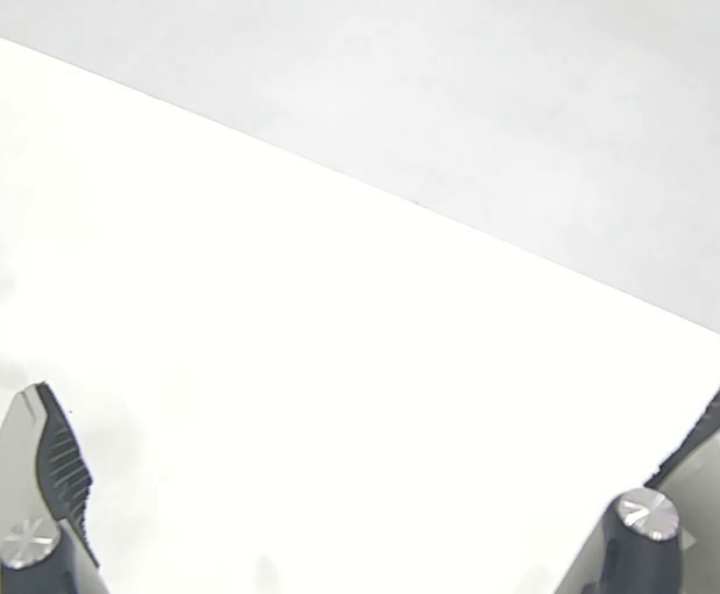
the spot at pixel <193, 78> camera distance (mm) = 1266
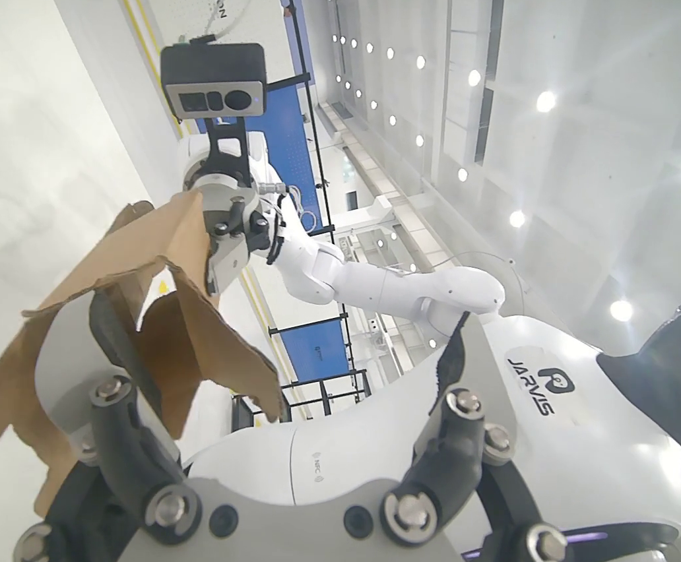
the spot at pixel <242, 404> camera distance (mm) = 2592
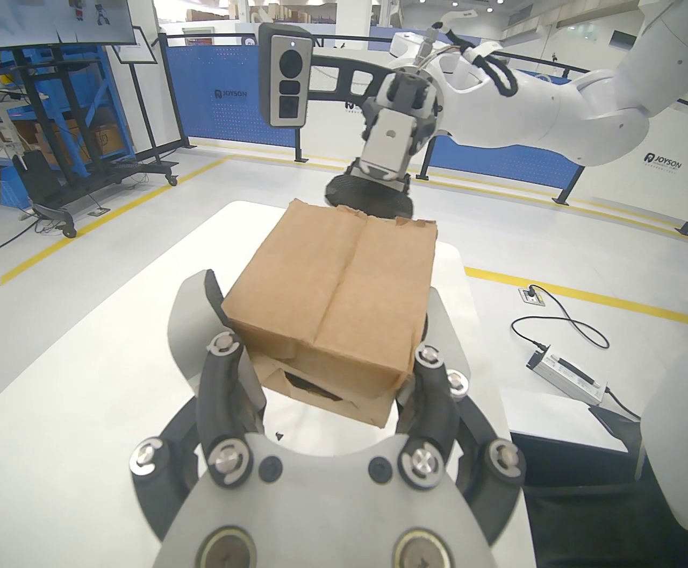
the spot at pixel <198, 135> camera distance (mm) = 3157
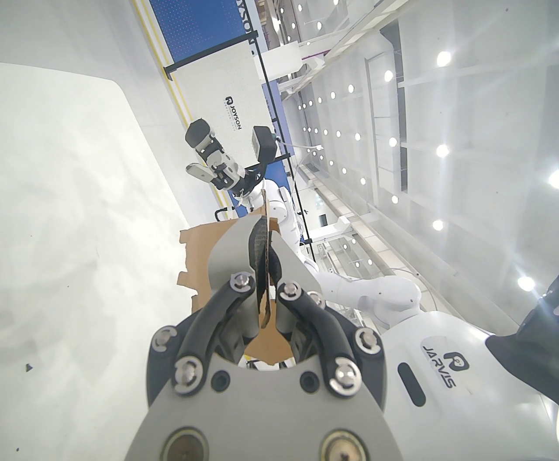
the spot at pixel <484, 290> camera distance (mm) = 3599
